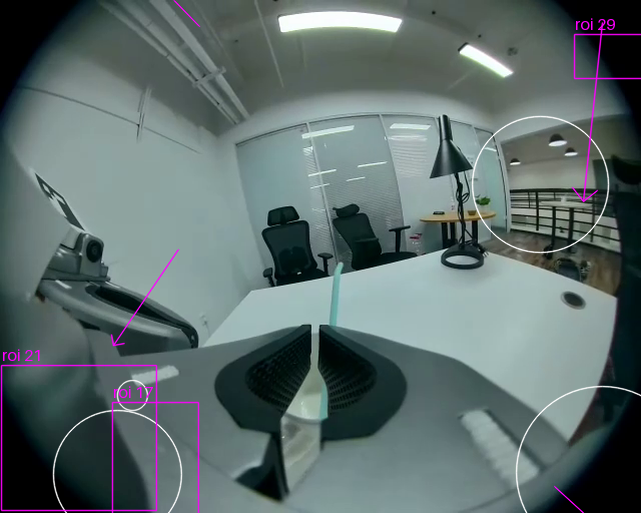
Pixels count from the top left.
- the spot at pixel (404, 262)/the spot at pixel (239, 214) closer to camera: spot at pixel (404, 262)
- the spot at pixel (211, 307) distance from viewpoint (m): 1.28
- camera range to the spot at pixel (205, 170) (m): 1.48
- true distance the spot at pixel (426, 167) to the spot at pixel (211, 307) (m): 3.28
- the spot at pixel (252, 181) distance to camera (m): 1.89
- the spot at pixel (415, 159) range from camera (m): 1.81
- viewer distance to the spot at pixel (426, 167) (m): 1.82
